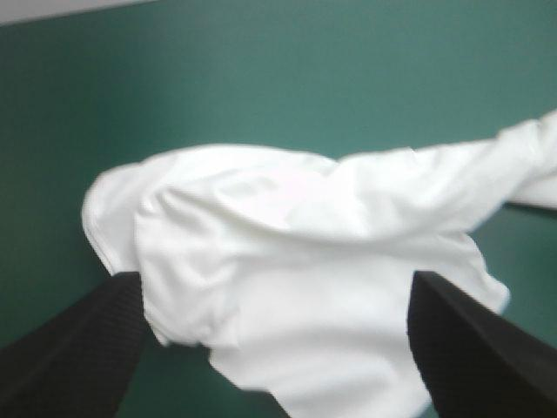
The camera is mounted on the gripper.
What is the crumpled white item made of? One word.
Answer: Fabric
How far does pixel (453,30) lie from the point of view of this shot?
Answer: 438 mm
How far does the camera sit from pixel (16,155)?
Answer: 362 mm
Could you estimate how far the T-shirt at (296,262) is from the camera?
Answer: 331 mm
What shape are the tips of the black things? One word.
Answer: Rounded
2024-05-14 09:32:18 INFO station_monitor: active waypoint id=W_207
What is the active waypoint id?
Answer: W_207
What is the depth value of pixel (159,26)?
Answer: 426 mm
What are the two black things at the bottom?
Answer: Gripper fingers
